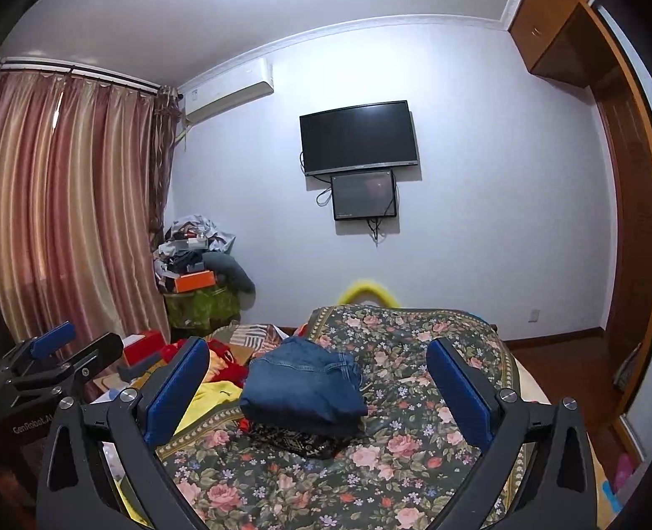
is point <205, 136> more distant from the lens than point <307, 370>
Answer:
yes
Compute the depth of point <255, 188> in camera coordinates. Measure in m. Round it.
Answer:
1.8 m
If I'm looking through this camera, how far away is point <379, 91> (m)? Round it.
Answer:
1.4 m
In the actual world, point <205, 136> is how far from point <438, 404> (m)? Round it.
Answer:
2.3 m
I'm trying to figure out if point <438, 404> or point <457, 451> is closer to the camera. Which?
Answer:
point <457, 451>
At what distance from the camera does point <332, 302> appear (m)? Round it.
Answer:
1.8 m
Find the real distance, not the image one, between point <307, 370> and point <255, 188>. Measure in m. Round it.
Answer:
1.6 m
